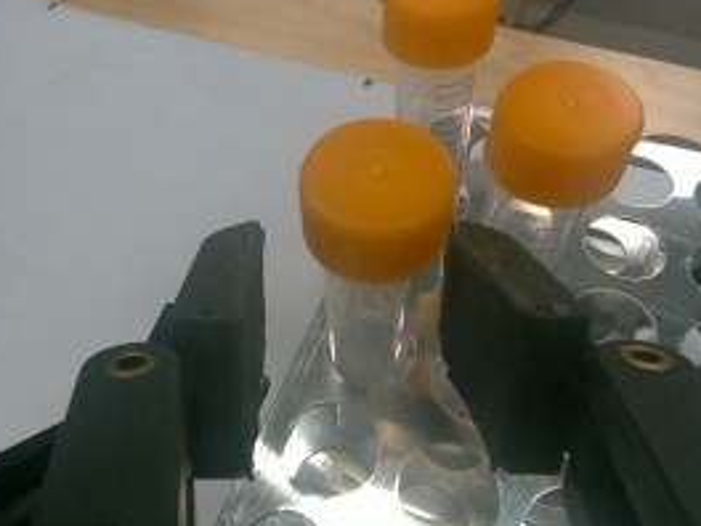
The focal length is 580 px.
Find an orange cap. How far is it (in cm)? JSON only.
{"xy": [378, 179], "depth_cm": 7.4}
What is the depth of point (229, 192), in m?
0.251
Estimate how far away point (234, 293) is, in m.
0.084
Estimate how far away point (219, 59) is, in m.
0.305
